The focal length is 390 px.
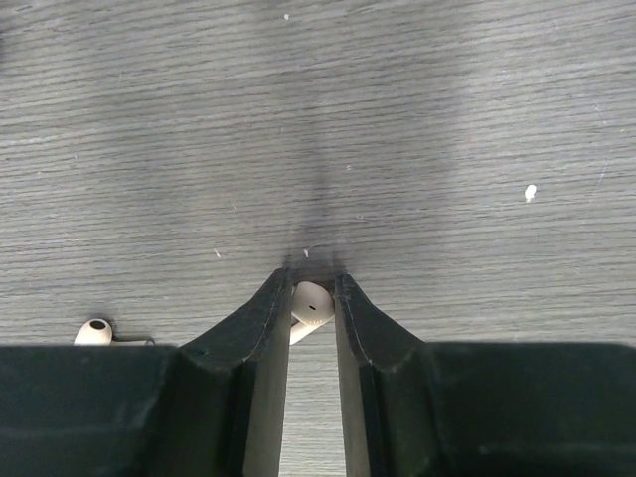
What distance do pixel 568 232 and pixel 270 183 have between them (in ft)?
0.345

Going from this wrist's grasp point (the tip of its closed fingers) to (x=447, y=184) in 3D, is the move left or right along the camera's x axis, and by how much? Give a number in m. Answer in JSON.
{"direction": "right", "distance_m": 0.046}

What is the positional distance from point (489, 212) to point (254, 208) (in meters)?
0.082

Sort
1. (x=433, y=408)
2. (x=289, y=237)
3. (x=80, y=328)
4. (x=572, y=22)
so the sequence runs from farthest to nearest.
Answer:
(x=80, y=328), (x=289, y=237), (x=572, y=22), (x=433, y=408)

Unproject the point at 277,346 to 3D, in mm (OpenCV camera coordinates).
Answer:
(-10, 26, 92)

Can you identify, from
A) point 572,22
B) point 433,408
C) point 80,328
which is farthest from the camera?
point 80,328

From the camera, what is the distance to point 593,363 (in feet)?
0.106

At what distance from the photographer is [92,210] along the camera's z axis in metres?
0.146

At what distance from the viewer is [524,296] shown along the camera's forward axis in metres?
0.146

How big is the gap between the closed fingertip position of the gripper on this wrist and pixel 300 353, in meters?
0.037

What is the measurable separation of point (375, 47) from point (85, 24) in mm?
89

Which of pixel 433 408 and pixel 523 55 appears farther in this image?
pixel 523 55

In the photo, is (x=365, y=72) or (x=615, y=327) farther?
(x=615, y=327)

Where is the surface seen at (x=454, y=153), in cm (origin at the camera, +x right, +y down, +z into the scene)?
(4.4, -2.7, 12.6)

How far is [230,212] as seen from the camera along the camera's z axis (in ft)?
0.465

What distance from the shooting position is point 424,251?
0.142 m

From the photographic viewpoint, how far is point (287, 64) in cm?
11.9

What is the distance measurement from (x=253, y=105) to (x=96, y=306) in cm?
11.2

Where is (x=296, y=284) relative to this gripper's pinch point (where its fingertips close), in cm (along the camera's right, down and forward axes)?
(-0.6, 0.0, 0.3)

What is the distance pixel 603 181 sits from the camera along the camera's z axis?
12.6cm

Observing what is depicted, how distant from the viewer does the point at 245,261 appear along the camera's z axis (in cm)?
15.0

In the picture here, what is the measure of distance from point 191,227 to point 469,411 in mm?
132

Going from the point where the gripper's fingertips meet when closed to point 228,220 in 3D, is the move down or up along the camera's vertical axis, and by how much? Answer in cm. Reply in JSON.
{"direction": "up", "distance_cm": 2.5}

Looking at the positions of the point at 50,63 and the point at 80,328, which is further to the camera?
the point at 80,328

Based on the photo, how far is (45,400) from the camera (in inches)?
1.20

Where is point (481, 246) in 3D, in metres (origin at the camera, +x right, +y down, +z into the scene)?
(0.058, 0.003, 0.139)

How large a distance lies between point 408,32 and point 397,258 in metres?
0.075
